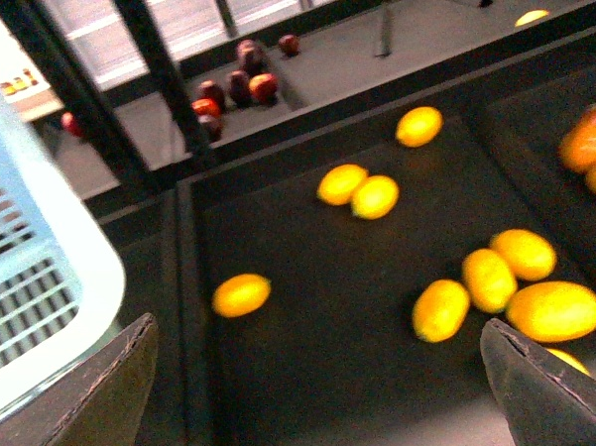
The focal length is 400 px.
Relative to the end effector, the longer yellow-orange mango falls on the right.
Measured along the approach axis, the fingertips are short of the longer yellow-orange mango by 26 cm.
